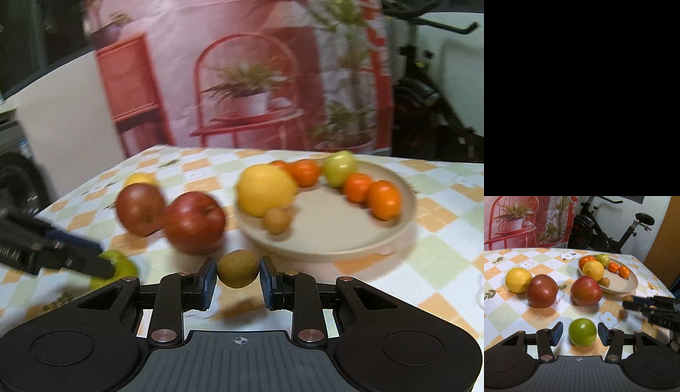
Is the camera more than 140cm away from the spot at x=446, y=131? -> nope
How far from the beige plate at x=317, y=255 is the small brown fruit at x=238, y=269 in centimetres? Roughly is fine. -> 8
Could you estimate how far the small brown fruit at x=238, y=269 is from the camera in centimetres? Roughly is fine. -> 13
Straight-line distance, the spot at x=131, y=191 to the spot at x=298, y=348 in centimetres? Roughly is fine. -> 27
